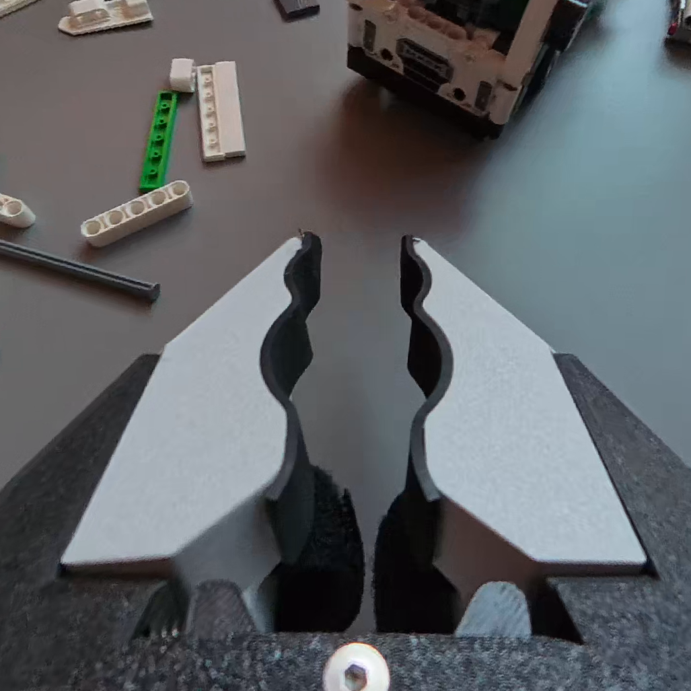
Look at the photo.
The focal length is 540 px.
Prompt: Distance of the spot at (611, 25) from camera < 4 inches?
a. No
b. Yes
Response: a

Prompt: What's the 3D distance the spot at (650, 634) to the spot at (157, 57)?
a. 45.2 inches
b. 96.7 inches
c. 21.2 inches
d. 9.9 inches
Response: d

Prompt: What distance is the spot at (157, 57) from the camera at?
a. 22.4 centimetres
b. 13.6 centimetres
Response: a

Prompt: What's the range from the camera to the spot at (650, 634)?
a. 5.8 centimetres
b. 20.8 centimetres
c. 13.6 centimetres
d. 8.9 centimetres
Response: a

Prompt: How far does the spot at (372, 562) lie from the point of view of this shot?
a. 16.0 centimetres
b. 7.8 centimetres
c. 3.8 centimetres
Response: a

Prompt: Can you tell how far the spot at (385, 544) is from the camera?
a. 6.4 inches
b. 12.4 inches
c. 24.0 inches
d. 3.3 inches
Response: a

